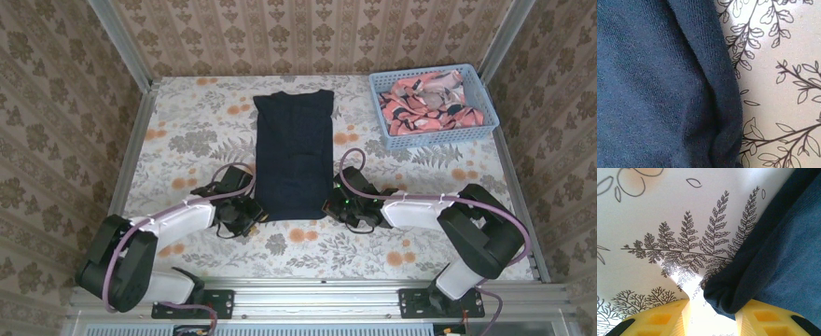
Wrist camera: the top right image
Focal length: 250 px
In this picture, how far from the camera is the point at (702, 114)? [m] 0.089 metres, roughly.
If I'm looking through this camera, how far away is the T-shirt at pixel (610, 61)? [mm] It's roughly 107 millimetres from the lens.
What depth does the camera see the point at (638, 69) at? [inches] It's roughly 4.0 inches from the lens.
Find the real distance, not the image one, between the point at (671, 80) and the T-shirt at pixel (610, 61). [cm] The distance is about 3.1 centimetres.
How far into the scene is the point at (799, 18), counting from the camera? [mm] 70 millimetres.
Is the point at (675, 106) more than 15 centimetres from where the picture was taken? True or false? false
